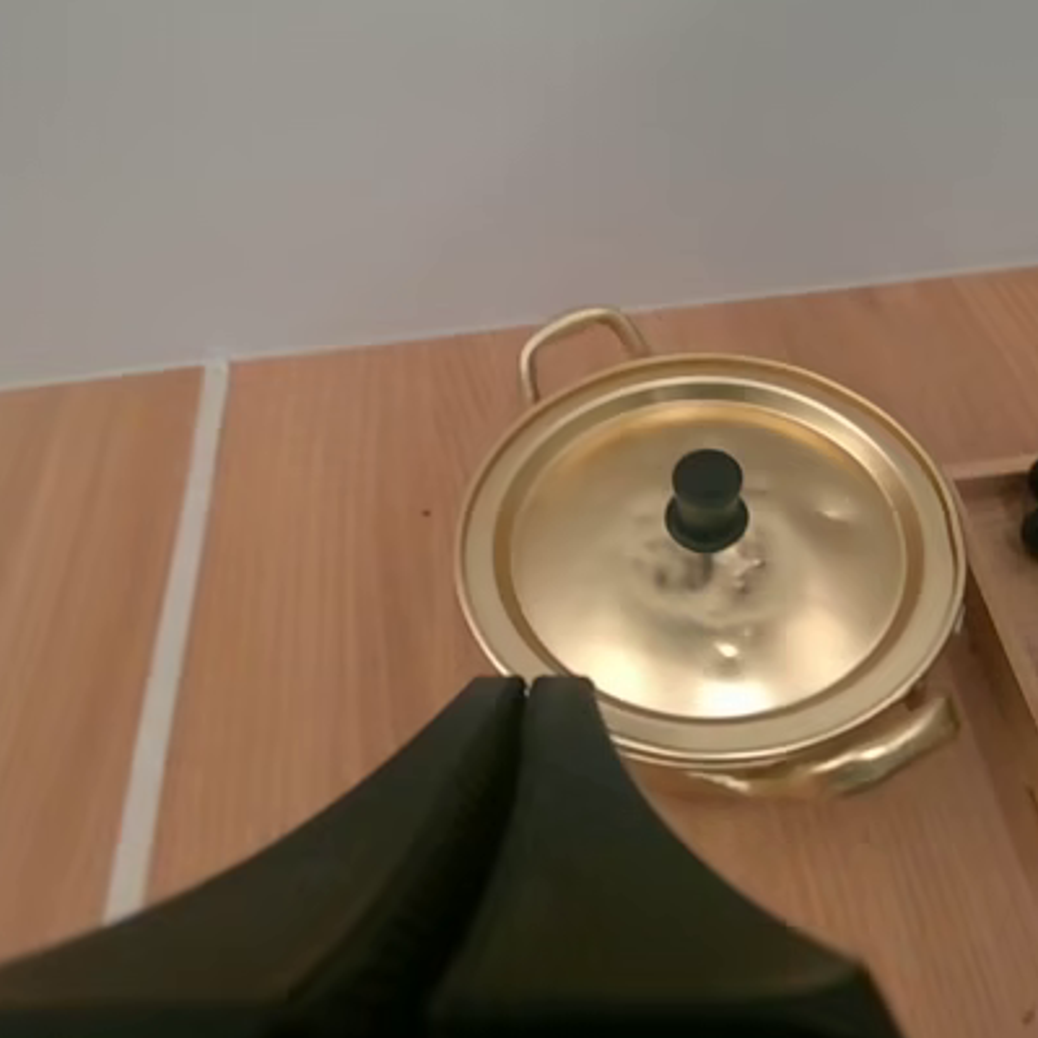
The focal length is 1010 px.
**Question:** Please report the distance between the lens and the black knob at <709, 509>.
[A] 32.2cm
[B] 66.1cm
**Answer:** A

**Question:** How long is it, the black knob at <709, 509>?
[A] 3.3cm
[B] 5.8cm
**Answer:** A

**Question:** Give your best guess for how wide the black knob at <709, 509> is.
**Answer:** 2.4cm

